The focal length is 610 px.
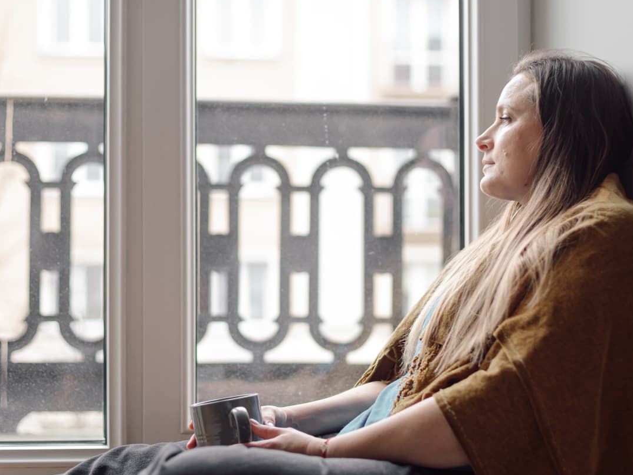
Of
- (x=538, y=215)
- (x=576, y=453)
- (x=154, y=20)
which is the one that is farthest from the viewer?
(x=154, y=20)

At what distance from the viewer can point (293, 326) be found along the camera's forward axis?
5.06ft

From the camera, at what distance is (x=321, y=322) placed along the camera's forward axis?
61.0 inches

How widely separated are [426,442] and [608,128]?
24.0 inches

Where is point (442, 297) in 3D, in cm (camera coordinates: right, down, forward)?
(23, 11, 112)

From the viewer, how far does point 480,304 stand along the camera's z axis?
1004mm

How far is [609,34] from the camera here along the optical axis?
3.78 ft

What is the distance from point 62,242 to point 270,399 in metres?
0.64

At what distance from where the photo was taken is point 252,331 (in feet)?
5.02

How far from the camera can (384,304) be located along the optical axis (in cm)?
155

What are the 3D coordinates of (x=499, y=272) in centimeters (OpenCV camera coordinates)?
(30, 6, 99)

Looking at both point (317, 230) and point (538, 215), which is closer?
point (538, 215)

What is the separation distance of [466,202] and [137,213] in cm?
80

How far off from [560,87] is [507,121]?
0.11 metres

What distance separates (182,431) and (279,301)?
382mm

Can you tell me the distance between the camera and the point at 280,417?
1202 millimetres

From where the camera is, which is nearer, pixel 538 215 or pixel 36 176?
pixel 538 215

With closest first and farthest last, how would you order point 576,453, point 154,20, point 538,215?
point 576,453 < point 538,215 < point 154,20

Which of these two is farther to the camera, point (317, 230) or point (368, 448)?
point (317, 230)

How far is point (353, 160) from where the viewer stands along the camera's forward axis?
155 centimetres

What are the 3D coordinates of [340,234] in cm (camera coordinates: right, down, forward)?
(6, -1, 155)

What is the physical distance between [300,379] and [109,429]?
0.47m

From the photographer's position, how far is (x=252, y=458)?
0.85 metres
